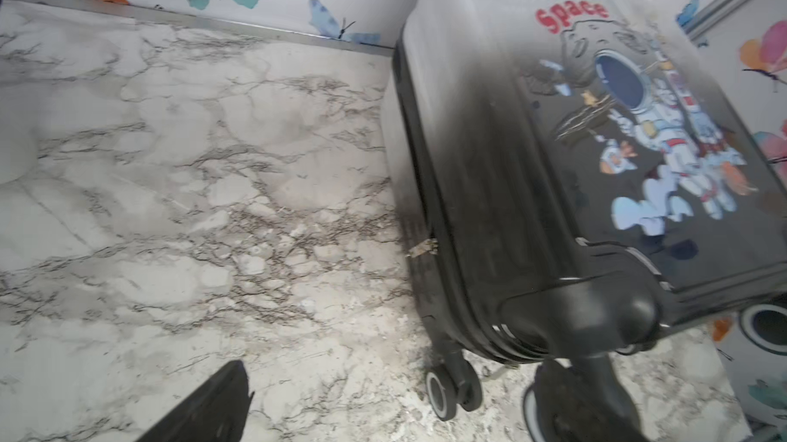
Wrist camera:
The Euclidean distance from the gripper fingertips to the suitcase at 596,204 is 7.1 inches.
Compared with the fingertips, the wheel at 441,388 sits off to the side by 2.6 inches to the right.
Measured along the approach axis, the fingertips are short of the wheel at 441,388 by 5.9 inches.
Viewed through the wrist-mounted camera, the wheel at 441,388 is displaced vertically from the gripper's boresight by 9.5 inches down.
